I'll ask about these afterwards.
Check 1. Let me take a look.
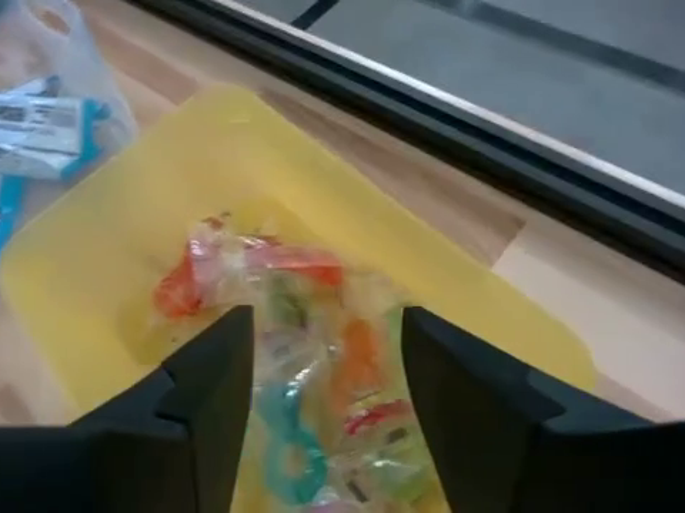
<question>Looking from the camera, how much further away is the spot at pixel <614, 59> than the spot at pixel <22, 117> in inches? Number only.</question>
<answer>36.9</answer>
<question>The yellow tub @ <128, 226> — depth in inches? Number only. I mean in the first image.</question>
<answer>8.1</answer>
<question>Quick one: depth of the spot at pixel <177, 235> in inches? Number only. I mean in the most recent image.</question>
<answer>9.1</answer>
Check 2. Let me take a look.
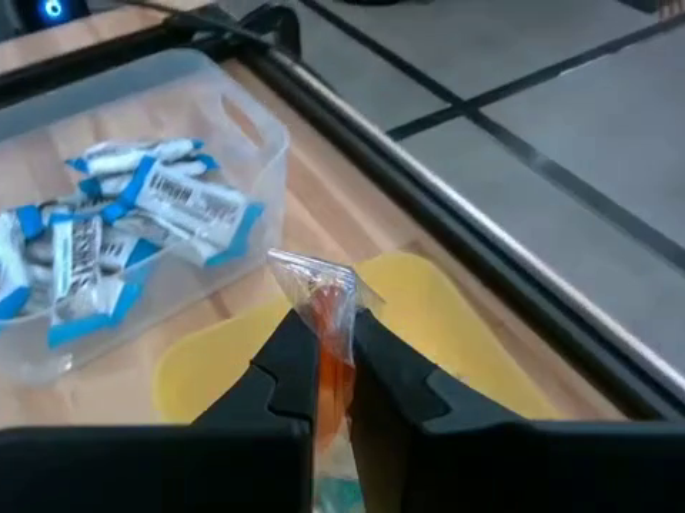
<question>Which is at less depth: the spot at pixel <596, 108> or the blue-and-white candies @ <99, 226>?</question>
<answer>blue-and-white candies @ <99, 226></answer>
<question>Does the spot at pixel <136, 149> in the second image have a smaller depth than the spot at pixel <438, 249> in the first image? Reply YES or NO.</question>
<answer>NO.</answer>
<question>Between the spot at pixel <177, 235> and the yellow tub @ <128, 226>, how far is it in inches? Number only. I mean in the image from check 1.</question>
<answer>1.2</answer>
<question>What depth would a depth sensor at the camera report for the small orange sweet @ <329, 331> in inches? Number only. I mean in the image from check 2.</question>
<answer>3.6</answer>
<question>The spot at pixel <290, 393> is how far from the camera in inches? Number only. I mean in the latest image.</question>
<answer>2.6</answer>
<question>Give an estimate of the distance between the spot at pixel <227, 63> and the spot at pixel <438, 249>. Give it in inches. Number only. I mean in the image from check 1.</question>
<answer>8.5</answer>
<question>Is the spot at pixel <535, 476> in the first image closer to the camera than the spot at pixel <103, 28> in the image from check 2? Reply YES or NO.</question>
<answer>YES.</answer>
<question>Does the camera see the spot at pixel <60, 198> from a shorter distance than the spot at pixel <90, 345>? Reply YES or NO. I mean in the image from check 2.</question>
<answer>NO.</answer>
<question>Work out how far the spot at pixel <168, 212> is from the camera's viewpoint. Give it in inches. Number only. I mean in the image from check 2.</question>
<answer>10.8</answer>
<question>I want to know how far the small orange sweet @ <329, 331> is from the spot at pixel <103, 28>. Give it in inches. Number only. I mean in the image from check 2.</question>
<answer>21.7</answer>
